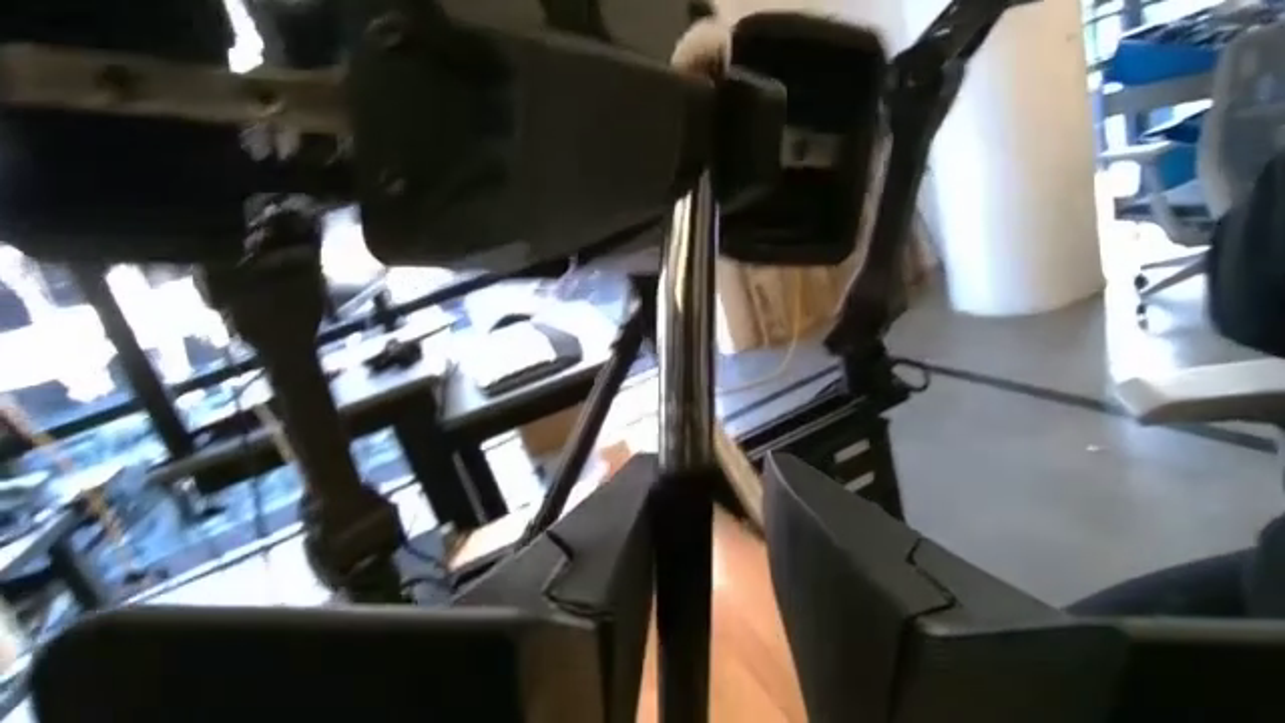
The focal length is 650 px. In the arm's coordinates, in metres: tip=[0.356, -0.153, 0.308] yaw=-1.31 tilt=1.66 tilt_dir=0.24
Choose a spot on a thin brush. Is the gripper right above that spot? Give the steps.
Thin brush: at (683, 320)
Going straight down, the gripper lands at: (708, 481)
Offset right in the image ≈ 0.004 m
Offset up in the image ≈ -0.006 m (measured in the arm's xy plane; from this camera angle, the point appears above the landing spot)
Image right, in the arm's axes = (cos(yaw), sin(yaw)) = (cos(-1.31), sin(-1.31)) = (0.258, -0.966)
Image up, in the arm's axes = (-sin(yaw), cos(yaw)) = (0.966, 0.258)
Move = offset right · image right + offset up · image up = 0.004 · (0.258, -0.966) + (-0.006) · (0.966, 0.258) = (-0.005, -0.005) m
New position = tip + move = (0.356, -0.153) + (-0.005, -0.005) = (0.351, -0.158) m
Distance to move = √((-0.005)² + (-0.005)²) = 0.007 m
Lined up (within 0.02 m)? 0.007 < 0.02, so yes
